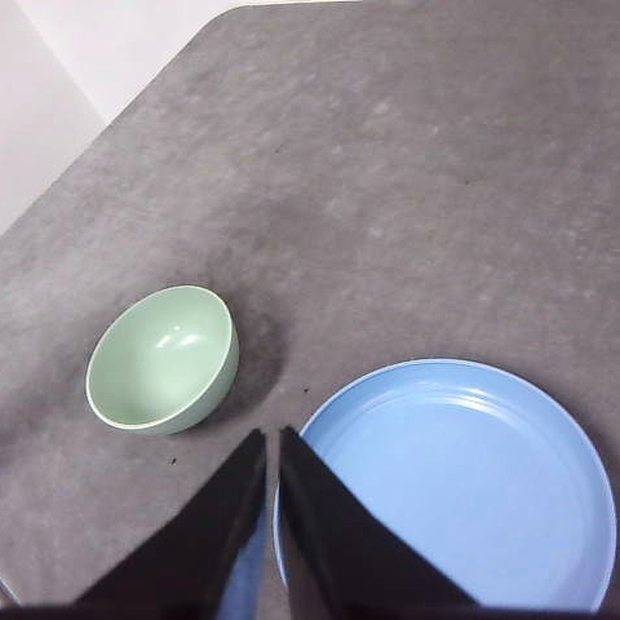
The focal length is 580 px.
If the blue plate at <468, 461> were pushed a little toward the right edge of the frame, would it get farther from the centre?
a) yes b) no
a)
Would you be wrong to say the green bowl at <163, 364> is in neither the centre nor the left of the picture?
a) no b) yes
b)
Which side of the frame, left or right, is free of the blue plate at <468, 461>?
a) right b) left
b)
